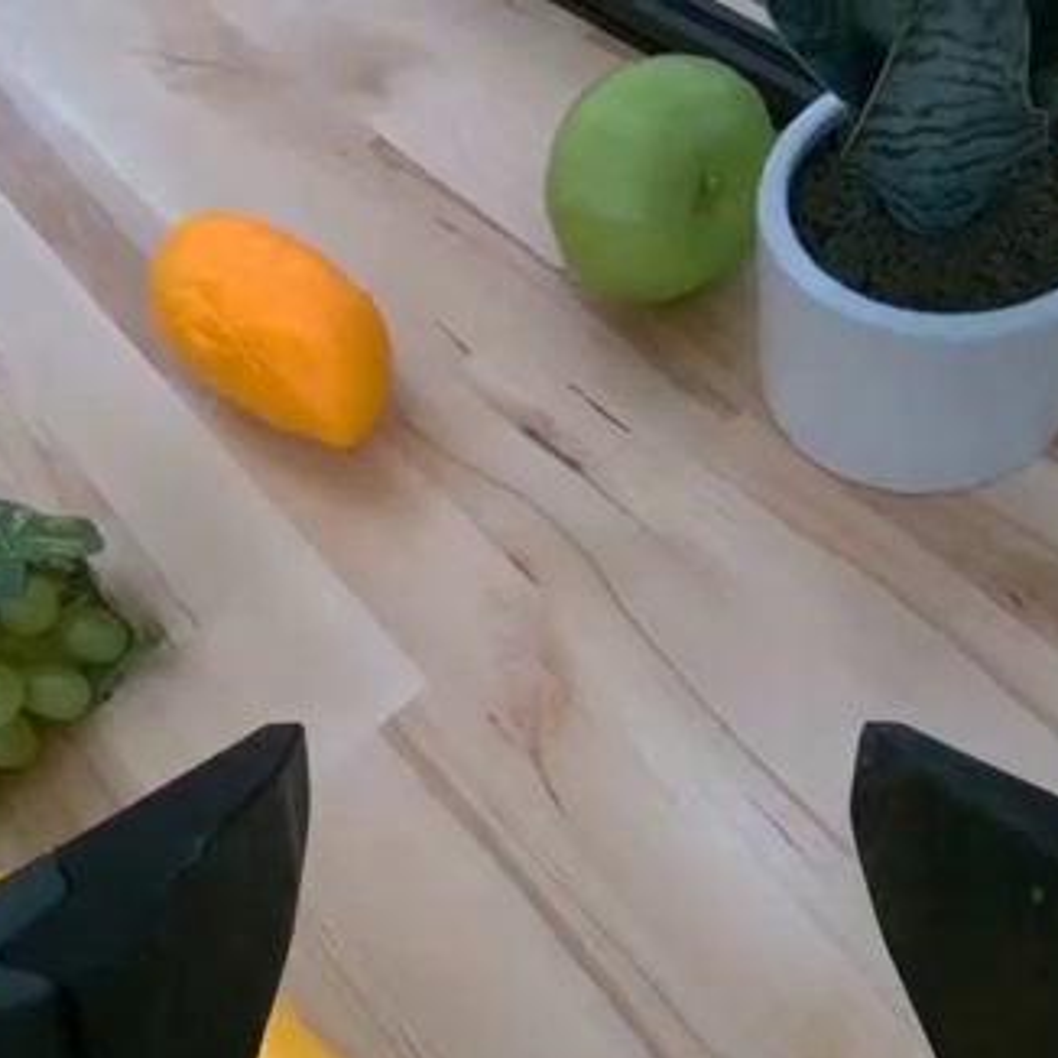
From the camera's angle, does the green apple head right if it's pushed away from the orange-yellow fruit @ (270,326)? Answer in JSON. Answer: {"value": "yes"}
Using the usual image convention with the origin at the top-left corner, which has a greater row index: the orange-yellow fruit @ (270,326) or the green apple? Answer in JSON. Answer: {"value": "the orange-yellow fruit"}
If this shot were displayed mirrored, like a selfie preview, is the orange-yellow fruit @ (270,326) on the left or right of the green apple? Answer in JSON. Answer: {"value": "right"}
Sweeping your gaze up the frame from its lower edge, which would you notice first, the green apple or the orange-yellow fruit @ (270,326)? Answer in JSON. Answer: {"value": "the orange-yellow fruit"}
